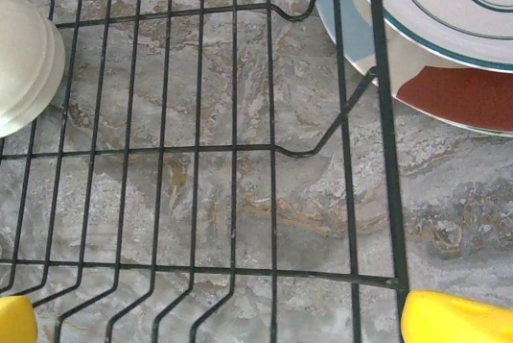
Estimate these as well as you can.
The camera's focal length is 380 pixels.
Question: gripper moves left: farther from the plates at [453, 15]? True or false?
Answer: True.

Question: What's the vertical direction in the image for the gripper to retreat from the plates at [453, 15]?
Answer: Down.

